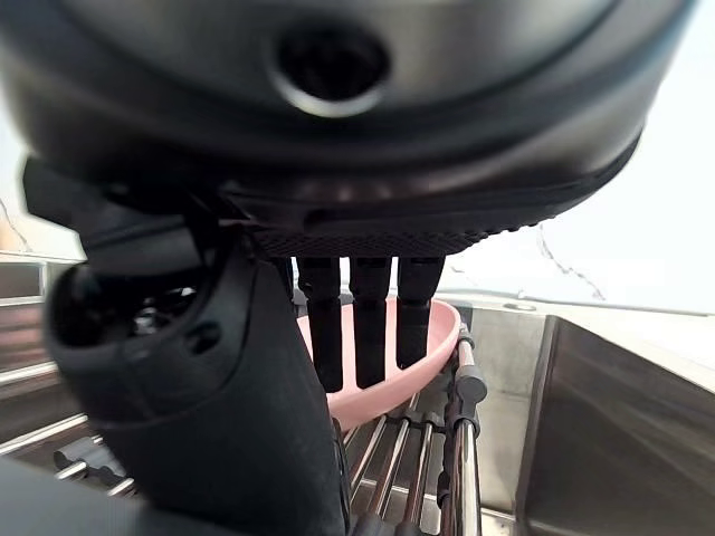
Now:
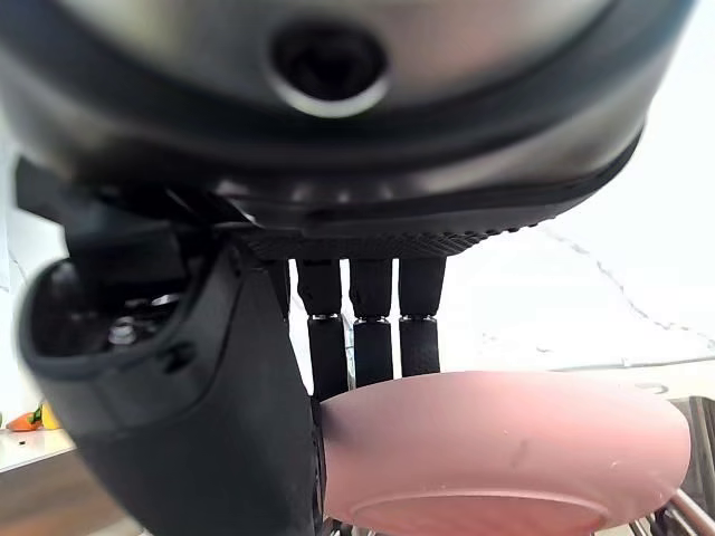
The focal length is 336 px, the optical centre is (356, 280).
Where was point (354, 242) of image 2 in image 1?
on the gripper
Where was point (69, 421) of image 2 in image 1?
moved
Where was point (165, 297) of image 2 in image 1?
moved
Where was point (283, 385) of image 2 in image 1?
on the gripper
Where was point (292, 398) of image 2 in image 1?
on the gripper
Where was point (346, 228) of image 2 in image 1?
on the gripper
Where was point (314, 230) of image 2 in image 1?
on the gripper
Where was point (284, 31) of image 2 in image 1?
on the gripper
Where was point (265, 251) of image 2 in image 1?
on the gripper
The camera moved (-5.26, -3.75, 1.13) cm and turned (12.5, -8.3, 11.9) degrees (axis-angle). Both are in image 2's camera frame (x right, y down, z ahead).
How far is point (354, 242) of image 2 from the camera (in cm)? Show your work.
Match in image 1: it moves with the camera, so can't triangulate
Estimated depth ≈ 8.2 cm
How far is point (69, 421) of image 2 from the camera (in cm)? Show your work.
Match in image 1: it moved, so can't triangulate
Estimated depth ≈ 5.1 cm
